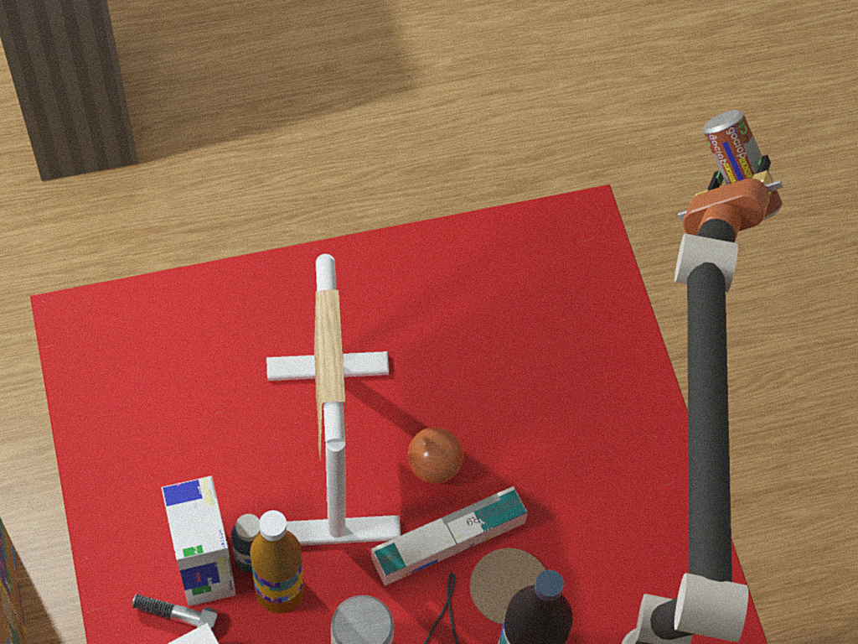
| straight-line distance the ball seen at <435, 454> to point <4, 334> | 1.37 m |
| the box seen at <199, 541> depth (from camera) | 2.05 m |
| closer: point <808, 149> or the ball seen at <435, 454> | the ball seen at <435, 454> |
